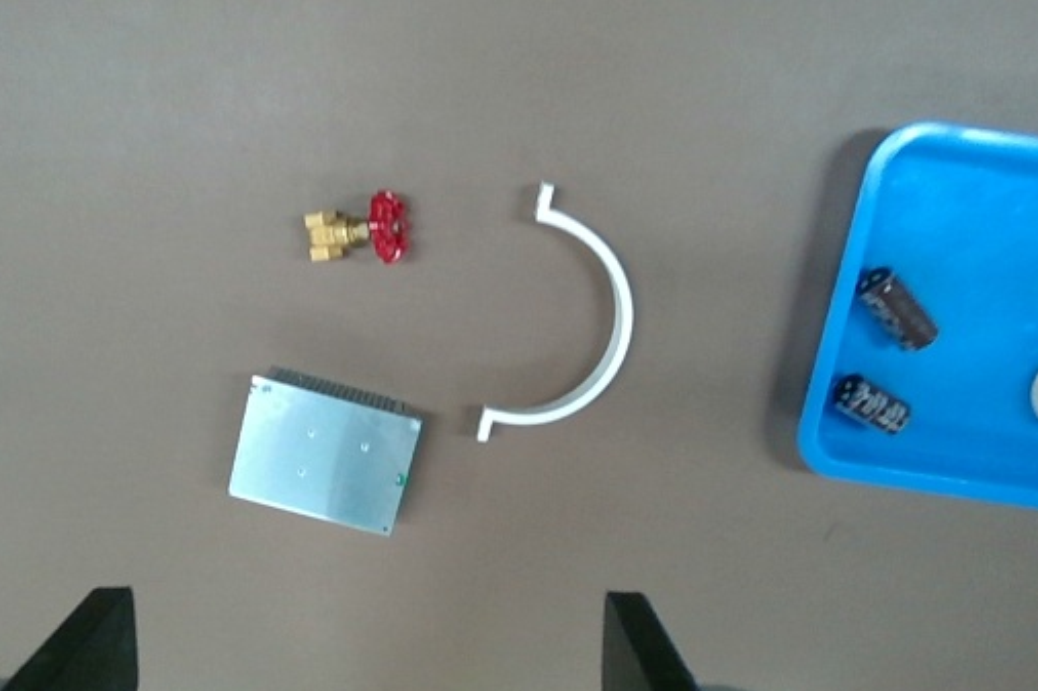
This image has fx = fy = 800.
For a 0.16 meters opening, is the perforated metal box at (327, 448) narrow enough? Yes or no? Yes.
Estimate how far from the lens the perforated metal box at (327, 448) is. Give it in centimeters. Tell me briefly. In camera coordinates, the perforated metal box at (327, 448) has a depth of 60.0 centimeters.
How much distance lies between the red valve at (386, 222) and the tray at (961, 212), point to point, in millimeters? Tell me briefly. Between the red valve at (386, 222) and the tray at (961, 212), the distance is 423 millimeters.
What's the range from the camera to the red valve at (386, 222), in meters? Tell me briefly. The red valve at (386, 222) is at a depth of 0.559 meters.
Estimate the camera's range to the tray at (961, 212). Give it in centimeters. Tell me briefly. The estimated depth of the tray at (961, 212) from the camera is 58.1 centimeters.
